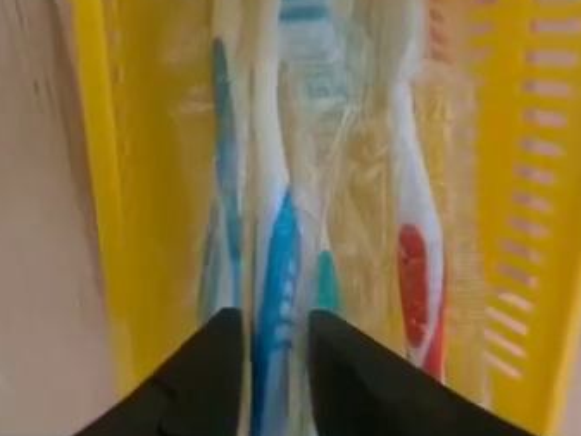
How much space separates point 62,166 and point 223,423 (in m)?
0.11

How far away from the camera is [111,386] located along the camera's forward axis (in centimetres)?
17.1

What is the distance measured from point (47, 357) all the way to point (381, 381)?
4.89 inches

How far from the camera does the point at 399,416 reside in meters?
0.07

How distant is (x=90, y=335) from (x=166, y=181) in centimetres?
5.7

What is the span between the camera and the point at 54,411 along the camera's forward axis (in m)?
0.17

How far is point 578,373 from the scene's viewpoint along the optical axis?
0.24m

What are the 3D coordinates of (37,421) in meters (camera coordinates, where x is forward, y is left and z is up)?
(0.167, 0.080, -0.064)

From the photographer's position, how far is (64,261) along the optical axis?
0.15 meters

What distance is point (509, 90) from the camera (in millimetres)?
170

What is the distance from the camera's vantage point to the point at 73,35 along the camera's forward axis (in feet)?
0.46

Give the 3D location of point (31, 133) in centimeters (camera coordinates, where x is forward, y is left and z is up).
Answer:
(14.3, 6.9, 2.2)

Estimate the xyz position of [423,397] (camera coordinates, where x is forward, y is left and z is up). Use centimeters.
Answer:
(7.0, -1.6, -2.2)

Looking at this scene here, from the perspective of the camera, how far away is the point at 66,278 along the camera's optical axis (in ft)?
0.51

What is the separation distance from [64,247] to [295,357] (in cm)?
8.6

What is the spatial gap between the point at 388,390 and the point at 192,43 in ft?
0.33

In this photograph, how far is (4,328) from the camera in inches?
6.10
